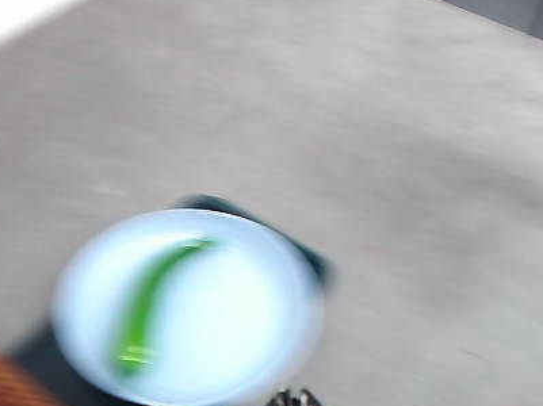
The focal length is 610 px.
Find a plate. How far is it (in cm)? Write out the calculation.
Location: (236, 316)
Opposite edges: (55, 293), (320, 326)
Apparent size = √((320 - 55)² + (326 - 293)²) = 267 px
Real size ≈ 23.0 cm
Depth = focal length · real size / apparent size = 610 · 23.0 / 267 = 52.5 cm
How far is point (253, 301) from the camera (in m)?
0.54
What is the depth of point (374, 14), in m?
0.84
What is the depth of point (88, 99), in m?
0.69
